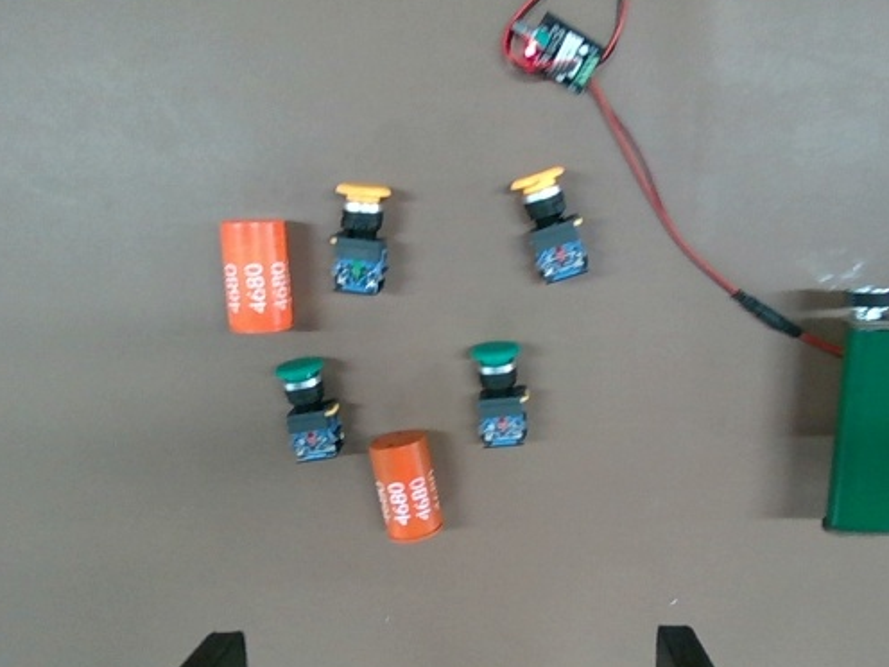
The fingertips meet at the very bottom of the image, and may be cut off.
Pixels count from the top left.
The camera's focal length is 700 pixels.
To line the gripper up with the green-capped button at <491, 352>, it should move 0.3 centimeters right and 5.3 centimeters up.
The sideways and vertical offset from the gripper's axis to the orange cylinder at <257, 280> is 16.6 centimeters left and 10.6 centimeters up.
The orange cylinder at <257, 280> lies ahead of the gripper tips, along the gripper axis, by 34.8 centimeters.
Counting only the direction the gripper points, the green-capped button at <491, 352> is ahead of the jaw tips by 36.6 centimeters.
